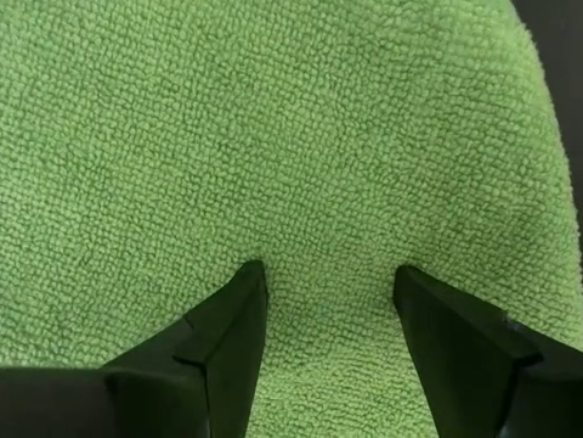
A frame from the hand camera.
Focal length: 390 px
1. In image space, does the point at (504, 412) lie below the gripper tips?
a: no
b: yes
b
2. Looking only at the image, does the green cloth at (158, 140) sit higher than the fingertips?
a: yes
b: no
a
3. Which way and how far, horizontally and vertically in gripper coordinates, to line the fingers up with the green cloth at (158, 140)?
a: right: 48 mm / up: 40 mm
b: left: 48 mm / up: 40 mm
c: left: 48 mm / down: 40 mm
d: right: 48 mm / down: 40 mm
b
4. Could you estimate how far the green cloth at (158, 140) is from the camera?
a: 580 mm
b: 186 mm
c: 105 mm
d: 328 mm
c
